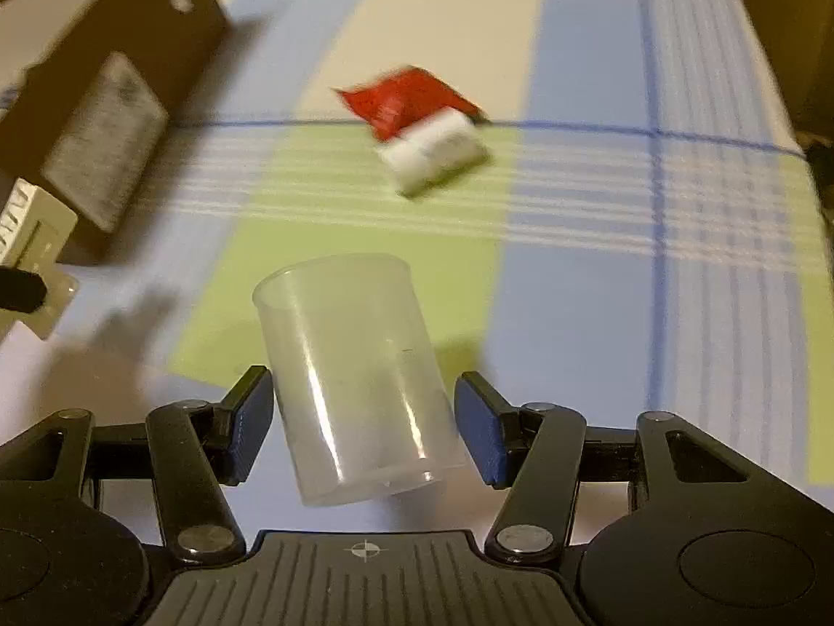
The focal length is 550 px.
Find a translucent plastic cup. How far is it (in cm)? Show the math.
Pixel: (352, 374)
Edges: (324, 257), (389, 495)
Size in pixels = √((389 − 324)² + (495 − 257)²) = 247 px
Actual size ≈ 6.7 cm
Distance from the camera = focal length × actual size ÷ size in pixels = 550 × 6.7 ÷ 247 = 14.9 cm
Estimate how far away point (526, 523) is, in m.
0.06
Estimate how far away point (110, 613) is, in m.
0.04
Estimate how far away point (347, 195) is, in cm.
29.4
